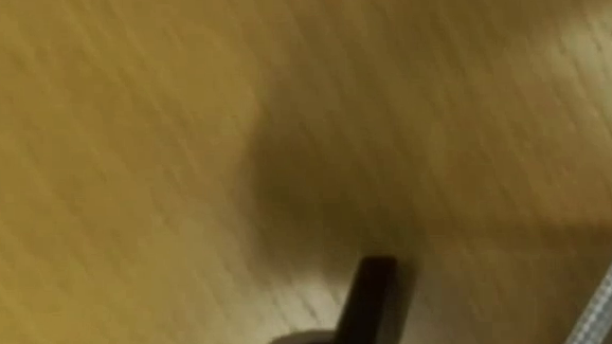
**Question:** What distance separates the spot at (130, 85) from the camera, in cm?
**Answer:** Around 15.6 cm

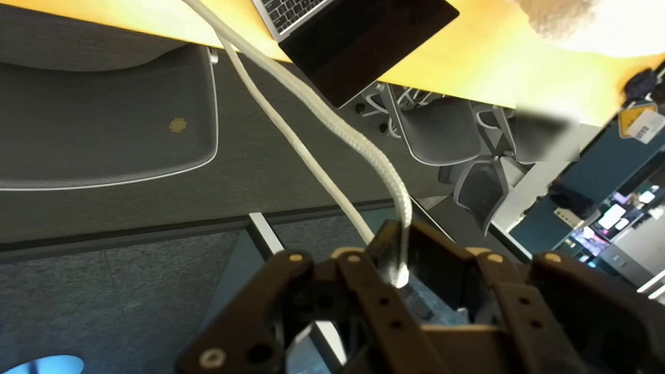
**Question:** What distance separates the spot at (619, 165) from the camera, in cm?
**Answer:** Around 370.8 cm

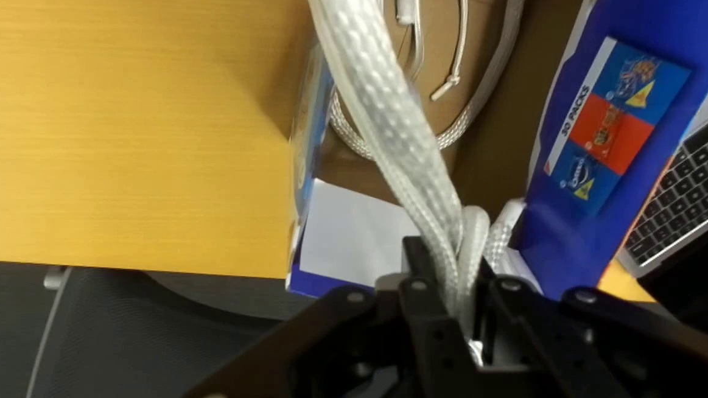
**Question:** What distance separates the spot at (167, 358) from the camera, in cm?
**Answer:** Around 50.2 cm

